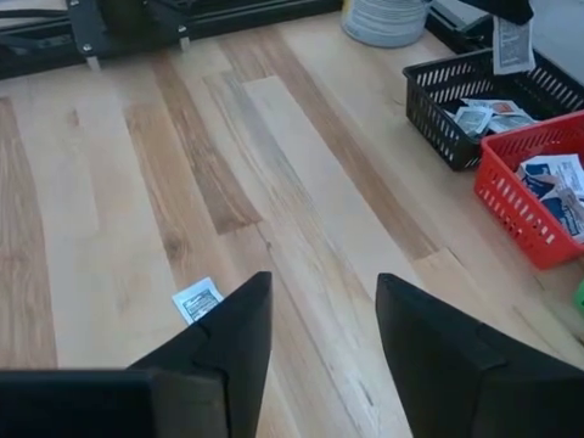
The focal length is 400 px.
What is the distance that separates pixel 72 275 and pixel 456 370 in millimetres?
306

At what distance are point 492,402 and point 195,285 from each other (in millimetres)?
264

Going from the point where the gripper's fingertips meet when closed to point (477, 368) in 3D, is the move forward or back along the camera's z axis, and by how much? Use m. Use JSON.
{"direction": "back", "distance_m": 0.049}

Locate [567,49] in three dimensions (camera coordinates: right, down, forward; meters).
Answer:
(1.500, -0.924, 2.154)

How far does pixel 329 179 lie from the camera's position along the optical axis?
1.206 feet

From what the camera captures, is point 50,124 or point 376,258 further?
point 50,124

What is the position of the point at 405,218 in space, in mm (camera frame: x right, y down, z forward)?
(98, -1, 345)

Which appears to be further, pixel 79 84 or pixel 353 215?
pixel 79 84

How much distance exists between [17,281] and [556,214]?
0.426m

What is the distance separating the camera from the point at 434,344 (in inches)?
2.86

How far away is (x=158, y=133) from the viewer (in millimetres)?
395

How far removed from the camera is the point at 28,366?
0.260 meters

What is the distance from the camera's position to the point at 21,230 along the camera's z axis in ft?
1.057

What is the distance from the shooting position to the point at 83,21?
1.515 ft

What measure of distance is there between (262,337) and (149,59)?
1.538ft

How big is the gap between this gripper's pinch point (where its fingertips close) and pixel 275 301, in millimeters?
192

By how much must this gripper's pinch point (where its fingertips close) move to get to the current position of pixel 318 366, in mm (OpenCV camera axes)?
(8, 81, 159)

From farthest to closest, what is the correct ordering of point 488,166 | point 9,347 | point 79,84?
point 79,84 > point 488,166 > point 9,347

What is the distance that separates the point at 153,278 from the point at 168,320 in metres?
0.038

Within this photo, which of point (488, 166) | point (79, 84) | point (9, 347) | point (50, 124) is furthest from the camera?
point (79, 84)

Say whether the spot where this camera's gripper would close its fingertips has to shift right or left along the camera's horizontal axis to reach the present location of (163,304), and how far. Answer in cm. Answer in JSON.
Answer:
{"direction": "left", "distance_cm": 10.4}

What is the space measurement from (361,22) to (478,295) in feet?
1.167

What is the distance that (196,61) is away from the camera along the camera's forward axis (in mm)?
469

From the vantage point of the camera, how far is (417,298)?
0.088 m

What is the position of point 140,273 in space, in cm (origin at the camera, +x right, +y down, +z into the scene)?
(-11.7, 4.2, 30.4)

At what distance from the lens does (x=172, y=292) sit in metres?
0.296

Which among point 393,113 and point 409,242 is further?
point 393,113
